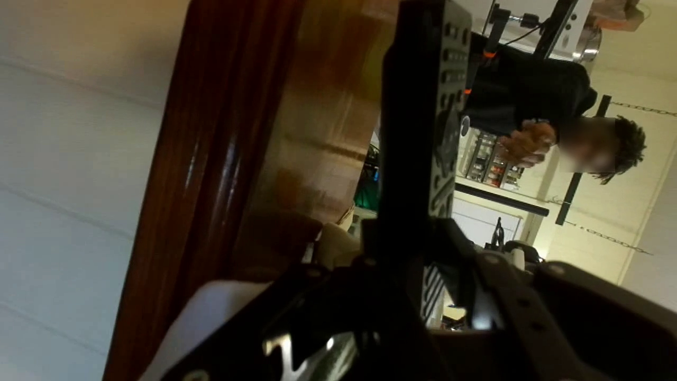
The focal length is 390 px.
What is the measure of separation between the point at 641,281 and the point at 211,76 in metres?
3.033

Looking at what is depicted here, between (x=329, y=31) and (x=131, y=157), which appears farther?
(x=131, y=157)

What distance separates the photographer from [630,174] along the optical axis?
2.451 meters

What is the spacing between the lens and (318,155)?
0.741 feet

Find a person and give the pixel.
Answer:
[533,95]

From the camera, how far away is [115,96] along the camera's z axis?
24.0 cm

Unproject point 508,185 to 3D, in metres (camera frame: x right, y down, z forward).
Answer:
(1.134, -0.049, 2.626)

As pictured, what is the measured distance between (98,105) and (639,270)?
9.994 ft

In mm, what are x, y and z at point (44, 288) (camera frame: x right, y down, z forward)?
(-203, 65, 266)

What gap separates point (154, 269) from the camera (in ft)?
0.512

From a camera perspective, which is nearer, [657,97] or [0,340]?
[0,340]

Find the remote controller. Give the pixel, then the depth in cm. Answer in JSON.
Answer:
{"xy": [412, 126], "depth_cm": 14.6}

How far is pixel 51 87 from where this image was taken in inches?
9.79

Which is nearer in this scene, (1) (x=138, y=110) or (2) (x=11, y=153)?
(1) (x=138, y=110)

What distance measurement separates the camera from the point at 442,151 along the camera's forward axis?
15.7 centimetres

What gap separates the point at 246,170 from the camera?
0.155 m

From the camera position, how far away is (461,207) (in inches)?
109.00

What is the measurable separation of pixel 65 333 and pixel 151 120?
0.162 m

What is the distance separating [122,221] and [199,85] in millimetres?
145

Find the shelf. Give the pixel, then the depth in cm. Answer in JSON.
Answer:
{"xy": [211, 170], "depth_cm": 15.1}
